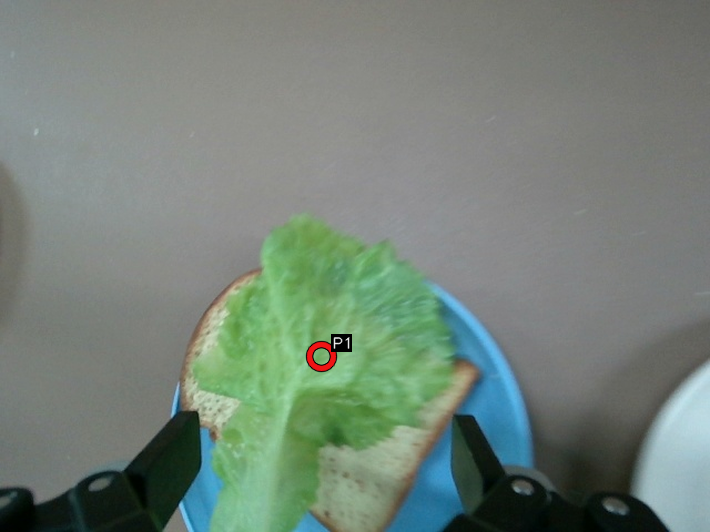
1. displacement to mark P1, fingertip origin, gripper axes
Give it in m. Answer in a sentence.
The arm brings its fingertips to mark P1 by translating the gripper 0.006m left, 0.016m up and 0.033m forward.
